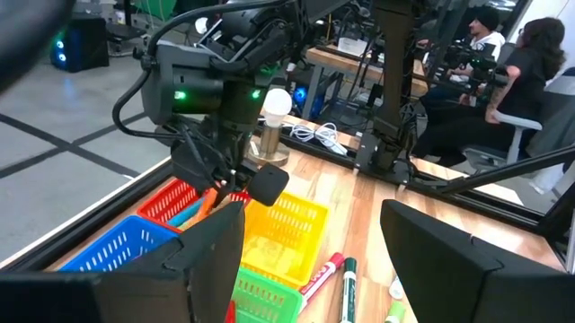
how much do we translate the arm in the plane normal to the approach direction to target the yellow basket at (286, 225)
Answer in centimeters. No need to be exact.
The lateral and vertical move bringing the gripper in line with the yellow basket at (286, 225) is 2 cm to the left and 20 cm down.
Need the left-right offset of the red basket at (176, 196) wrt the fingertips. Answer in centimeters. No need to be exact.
The lateral offset of the red basket at (176, 196) from the gripper fingertips is 18 cm to the left.
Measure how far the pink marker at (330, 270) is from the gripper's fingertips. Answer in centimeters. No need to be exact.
The Euclidean distance from the gripper fingertips to the pink marker at (330, 270) is 32 cm.
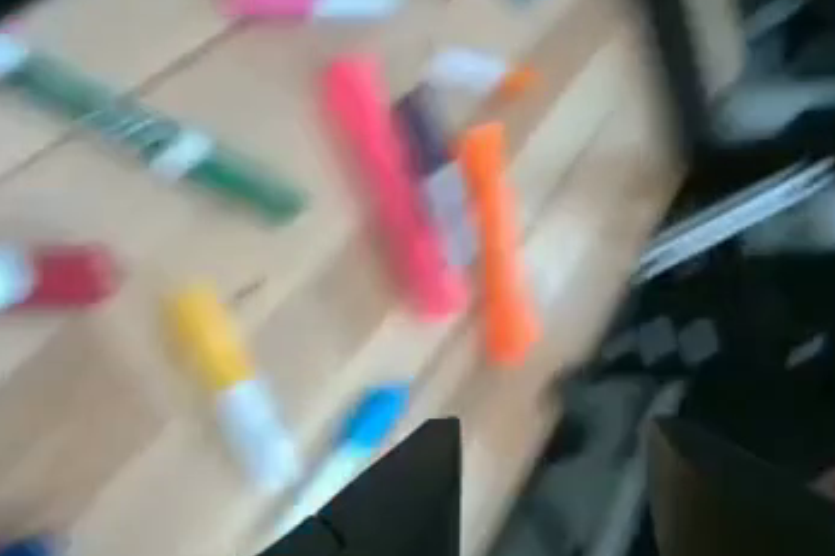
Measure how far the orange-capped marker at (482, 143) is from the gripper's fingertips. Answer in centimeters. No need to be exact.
The Euclidean distance from the gripper fingertips to the orange-capped marker at (482, 143) is 29 cm.
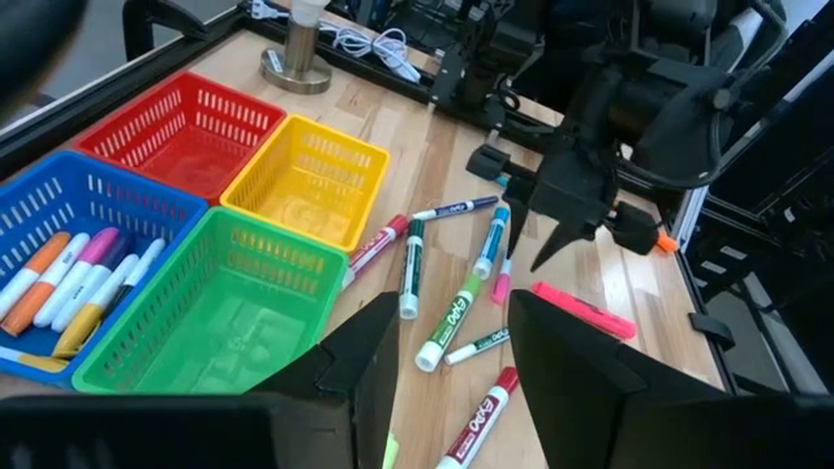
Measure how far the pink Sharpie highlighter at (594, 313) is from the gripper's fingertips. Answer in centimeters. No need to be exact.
The Euclidean distance from the gripper fingertips to the pink Sharpie highlighter at (594, 313) is 39 cm.
